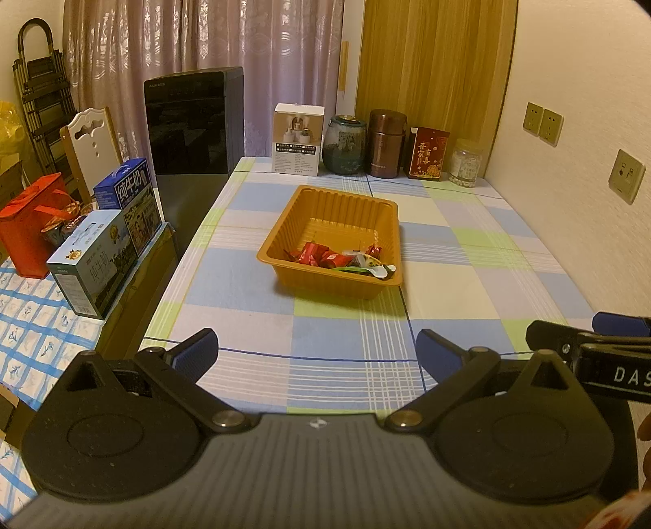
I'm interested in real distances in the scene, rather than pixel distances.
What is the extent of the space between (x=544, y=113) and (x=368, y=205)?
1.968 feet

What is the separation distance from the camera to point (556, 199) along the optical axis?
1.959 ft

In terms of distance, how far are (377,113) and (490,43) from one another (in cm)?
48.1

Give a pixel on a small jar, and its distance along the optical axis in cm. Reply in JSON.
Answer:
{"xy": [466, 163], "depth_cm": 83.2}

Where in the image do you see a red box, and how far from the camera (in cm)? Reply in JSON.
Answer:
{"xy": [427, 155], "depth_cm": 82.8}

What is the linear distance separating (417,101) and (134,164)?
94.7cm

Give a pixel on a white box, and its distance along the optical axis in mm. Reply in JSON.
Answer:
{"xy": [297, 140], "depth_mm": 774}

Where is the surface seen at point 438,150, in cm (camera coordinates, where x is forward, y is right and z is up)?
(81.8, 36.4, 31.8)

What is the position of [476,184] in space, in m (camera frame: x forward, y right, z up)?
(0.899, 0.537, 0.243)

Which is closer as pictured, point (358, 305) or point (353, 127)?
point (358, 305)

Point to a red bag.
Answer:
[29, 228]

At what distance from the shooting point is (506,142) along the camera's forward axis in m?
0.803

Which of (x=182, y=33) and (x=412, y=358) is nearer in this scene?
(x=412, y=358)

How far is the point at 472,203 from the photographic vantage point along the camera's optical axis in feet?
2.582

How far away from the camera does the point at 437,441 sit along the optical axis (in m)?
0.051

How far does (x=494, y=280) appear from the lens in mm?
526

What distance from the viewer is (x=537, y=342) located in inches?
5.52

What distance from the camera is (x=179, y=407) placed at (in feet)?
0.210

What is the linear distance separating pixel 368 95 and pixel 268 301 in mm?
691

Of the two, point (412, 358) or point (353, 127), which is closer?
point (412, 358)

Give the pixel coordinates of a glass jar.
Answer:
(344, 145)

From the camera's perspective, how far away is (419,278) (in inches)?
20.53

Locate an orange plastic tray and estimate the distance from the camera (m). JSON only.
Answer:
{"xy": [293, 212], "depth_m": 0.570}
